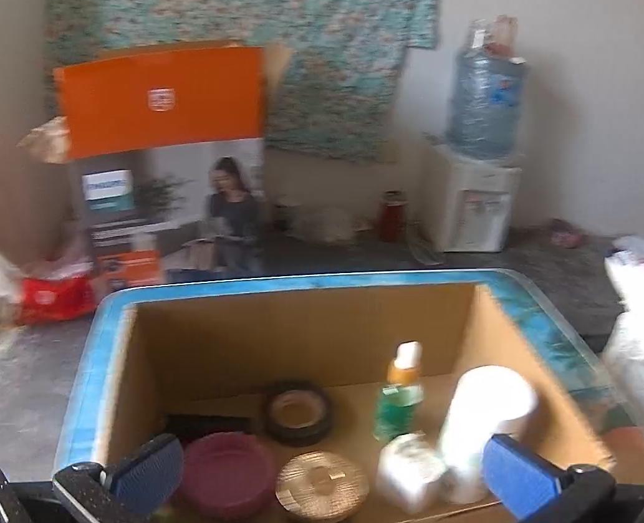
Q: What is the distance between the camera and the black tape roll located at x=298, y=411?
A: 41.0 cm
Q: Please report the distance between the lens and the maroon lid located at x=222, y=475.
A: 33.6 cm
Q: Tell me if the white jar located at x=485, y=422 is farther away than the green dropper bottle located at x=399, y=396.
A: nope
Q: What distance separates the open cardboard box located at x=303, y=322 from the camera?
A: 40.8 cm
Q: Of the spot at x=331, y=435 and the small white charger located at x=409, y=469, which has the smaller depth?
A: the small white charger located at x=409, y=469
